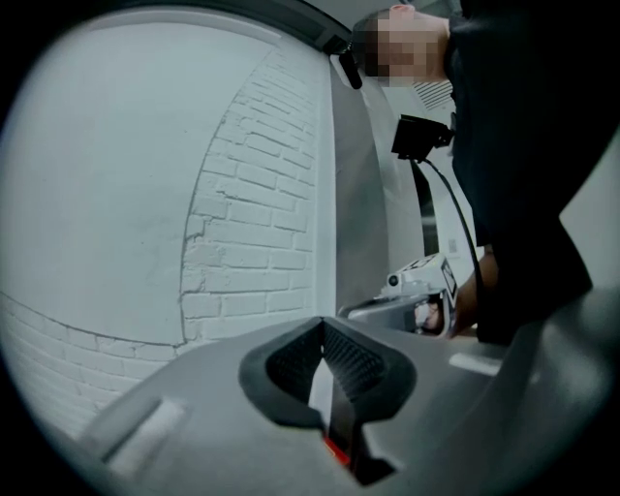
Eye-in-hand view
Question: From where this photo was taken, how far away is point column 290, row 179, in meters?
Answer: Around 0.496 m

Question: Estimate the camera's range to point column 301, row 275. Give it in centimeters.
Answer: Around 47.5 cm

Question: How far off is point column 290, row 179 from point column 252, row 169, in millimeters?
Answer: Around 138 mm

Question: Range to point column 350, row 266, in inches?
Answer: Around 18.9 in

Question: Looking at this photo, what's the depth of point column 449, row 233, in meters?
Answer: Around 2.113 m

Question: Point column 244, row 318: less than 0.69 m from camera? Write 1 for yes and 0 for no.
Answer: 1

